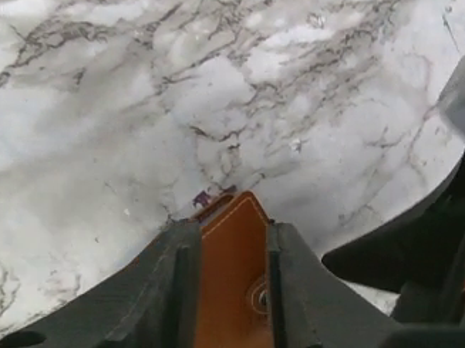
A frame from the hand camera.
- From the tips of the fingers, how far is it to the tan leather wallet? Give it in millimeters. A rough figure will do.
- 147 millimetres
